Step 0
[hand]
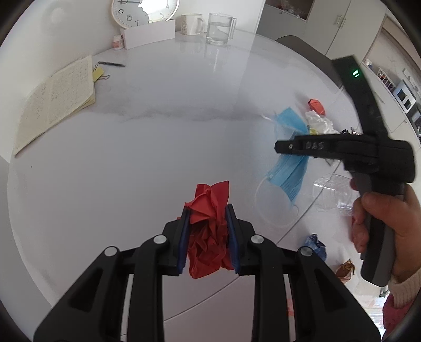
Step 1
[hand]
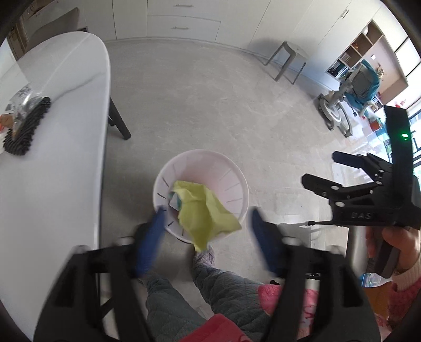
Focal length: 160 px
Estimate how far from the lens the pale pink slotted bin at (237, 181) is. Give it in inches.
Close to 18.4 inches.

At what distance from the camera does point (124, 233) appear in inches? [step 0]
Approximately 7.3 inches.

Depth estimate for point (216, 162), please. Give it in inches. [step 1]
About 18.5 inches from the camera.

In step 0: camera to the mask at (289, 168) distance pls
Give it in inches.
Maybe 8.3 inches.

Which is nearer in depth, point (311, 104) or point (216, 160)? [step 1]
Closer: point (216, 160)

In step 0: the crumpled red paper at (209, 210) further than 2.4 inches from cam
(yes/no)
Yes

